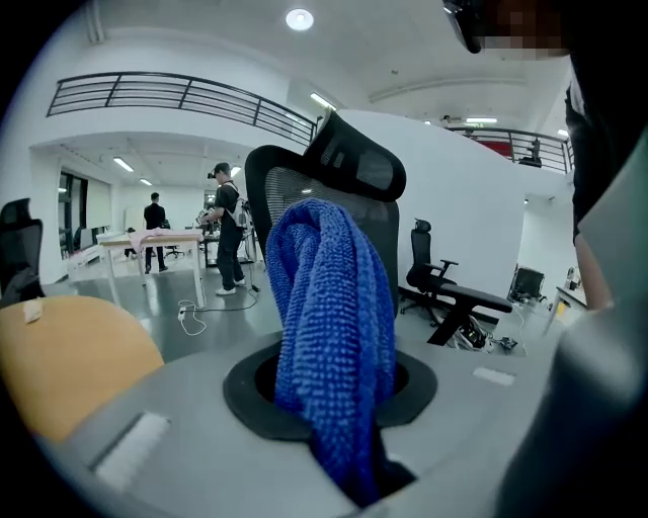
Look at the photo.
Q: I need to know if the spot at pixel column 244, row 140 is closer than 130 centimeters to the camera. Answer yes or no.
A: no
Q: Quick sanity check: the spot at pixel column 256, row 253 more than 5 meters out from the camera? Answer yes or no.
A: no
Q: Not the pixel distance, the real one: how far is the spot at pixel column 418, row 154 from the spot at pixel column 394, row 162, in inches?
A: approximately 87.4 inches
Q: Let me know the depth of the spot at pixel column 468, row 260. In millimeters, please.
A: approximately 1569 millimeters
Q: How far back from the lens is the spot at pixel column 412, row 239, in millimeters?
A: approximately 1676 millimeters
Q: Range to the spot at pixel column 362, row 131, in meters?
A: approximately 2.387 meters
